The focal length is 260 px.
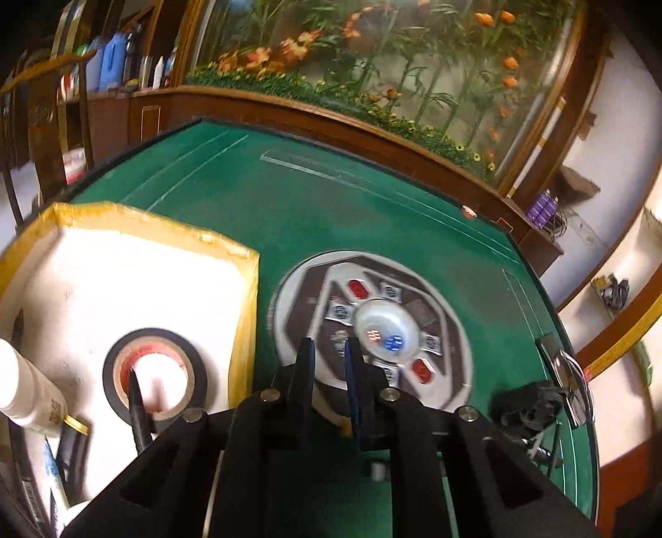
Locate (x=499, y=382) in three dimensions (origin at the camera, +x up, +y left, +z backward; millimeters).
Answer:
(-110, -179, -209)

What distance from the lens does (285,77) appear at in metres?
0.878

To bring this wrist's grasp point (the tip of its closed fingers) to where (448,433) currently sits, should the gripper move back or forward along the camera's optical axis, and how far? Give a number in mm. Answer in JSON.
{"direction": "back", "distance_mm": 69}

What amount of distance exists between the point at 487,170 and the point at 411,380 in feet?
4.410

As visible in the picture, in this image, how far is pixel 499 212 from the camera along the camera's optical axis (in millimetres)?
1143

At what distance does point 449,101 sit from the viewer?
0.912m

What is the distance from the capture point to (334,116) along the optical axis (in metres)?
0.945

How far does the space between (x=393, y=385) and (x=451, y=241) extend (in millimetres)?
294

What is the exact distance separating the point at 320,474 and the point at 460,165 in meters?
1.364

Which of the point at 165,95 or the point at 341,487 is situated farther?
the point at 165,95

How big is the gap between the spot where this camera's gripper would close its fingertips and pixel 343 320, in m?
0.075

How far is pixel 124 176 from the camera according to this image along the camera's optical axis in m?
0.239

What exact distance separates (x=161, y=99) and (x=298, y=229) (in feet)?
4.190

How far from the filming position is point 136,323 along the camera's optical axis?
13.6 centimetres

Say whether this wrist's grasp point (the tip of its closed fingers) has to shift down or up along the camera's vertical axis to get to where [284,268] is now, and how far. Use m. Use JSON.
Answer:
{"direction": "up", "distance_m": 0.045}

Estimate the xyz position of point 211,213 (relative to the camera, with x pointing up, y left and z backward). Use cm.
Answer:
(6.8, 12.4, -24.2)

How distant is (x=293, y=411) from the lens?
7.4cm

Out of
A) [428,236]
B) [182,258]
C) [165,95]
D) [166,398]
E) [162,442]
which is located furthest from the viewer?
[165,95]

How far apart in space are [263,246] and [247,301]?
70 millimetres

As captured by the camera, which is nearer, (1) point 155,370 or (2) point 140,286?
(1) point 155,370

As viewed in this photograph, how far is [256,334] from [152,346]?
0.074 m

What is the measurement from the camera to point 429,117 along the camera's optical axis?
991 mm

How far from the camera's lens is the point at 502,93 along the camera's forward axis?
800 mm

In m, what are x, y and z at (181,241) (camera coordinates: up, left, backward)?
(0.032, 0.128, -0.192)

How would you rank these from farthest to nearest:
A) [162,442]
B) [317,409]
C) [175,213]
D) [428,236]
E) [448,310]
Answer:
[428,236] → [448,310] → [175,213] → [317,409] → [162,442]

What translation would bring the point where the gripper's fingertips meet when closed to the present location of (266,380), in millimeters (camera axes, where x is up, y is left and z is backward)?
(-29, 42, -21)

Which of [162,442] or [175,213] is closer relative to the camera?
[162,442]
